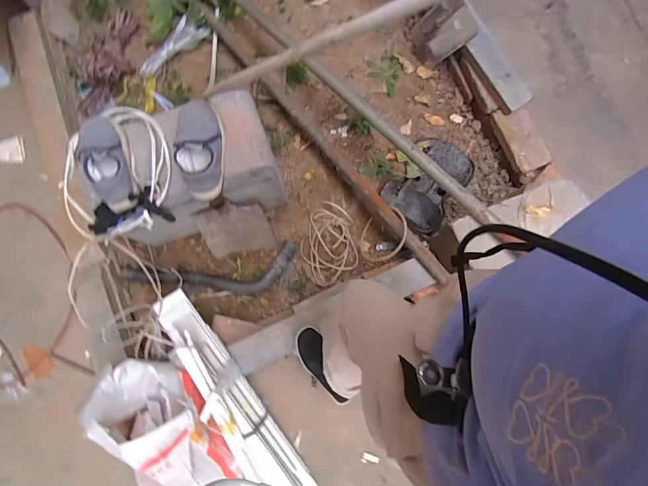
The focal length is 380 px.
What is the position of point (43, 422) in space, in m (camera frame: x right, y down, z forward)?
(-0.806, 0.518, 1.091)

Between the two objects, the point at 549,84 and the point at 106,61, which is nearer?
the point at 106,61

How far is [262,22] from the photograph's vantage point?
1.187 metres

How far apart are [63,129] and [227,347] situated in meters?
0.809

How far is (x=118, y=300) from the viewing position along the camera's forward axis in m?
1.113

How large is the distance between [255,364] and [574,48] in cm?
160.6

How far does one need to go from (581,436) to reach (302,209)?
1146 millimetres

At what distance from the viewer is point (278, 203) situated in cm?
123.0

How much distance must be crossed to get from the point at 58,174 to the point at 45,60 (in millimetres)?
341

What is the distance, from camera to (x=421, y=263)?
1.134 meters

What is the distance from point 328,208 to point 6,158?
100.7 cm

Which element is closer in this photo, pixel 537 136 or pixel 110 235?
pixel 110 235

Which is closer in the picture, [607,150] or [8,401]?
[8,401]

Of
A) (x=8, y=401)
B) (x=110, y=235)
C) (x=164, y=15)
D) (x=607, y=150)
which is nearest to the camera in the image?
(x=110, y=235)

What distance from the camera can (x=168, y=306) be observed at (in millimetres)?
1003

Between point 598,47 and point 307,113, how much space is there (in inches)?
45.18

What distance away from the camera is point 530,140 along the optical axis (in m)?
1.252

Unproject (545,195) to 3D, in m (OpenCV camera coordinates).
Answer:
(0.616, -0.134, 1.057)

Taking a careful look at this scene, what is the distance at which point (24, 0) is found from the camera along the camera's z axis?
1.111m

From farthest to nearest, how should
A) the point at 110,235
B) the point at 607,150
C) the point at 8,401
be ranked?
the point at 607,150 > the point at 8,401 > the point at 110,235

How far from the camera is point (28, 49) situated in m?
1.119

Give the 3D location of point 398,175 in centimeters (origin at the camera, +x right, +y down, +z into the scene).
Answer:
(25.0, -22.5, 127.5)

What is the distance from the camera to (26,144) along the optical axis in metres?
1.236
